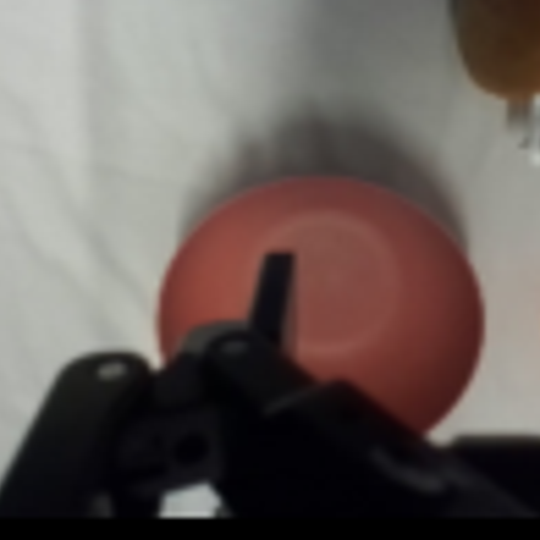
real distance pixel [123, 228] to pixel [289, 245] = 10.0 cm
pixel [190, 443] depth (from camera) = 10.9 cm
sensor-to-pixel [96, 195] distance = 41.1 cm
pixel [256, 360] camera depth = 10.7 cm
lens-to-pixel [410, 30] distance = 34.9 cm
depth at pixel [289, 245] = 40.7 cm
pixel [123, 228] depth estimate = 41.8 cm
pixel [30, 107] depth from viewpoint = 39.2 cm
